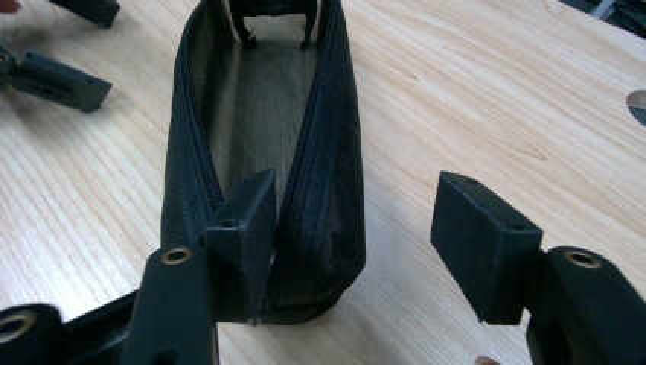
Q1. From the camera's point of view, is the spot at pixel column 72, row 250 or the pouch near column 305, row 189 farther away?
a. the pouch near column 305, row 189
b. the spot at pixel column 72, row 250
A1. b. the spot at pixel column 72, row 250

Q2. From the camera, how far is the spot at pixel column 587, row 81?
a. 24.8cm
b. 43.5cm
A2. a. 24.8cm

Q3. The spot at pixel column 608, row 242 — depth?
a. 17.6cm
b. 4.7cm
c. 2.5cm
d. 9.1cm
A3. a. 17.6cm

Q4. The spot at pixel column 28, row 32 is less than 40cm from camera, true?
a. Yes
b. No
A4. a. Yes

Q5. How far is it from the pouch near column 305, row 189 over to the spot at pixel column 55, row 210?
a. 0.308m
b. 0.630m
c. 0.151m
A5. c. 0.151m

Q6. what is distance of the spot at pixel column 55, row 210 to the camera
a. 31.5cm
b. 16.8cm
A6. b. 16.8cm

